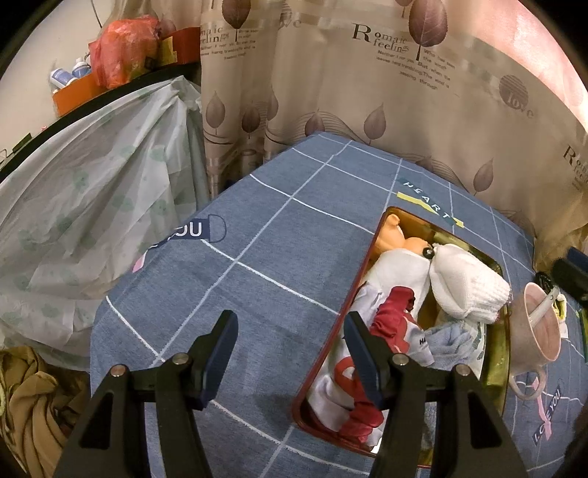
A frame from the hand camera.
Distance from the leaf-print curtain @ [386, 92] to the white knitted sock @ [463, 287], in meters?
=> approx. 0.423 m
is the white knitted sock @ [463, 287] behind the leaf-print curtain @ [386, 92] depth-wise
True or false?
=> false
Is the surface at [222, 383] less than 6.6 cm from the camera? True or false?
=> false
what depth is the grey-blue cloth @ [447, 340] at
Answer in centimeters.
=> approx. 12.6 cm
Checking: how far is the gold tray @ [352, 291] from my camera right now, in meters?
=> approx. 0.163 m
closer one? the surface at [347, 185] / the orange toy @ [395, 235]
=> the orange toy @ [395, 235]
